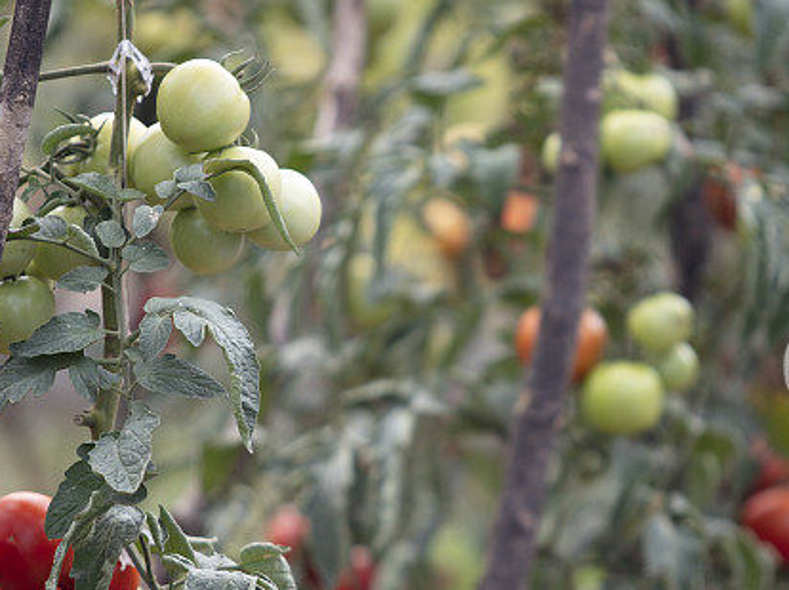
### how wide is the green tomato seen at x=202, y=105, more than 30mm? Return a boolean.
True

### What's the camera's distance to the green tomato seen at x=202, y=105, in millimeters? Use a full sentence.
The camera sees the green tomato seen at x=202, y=105 at a depth of 1128mm.

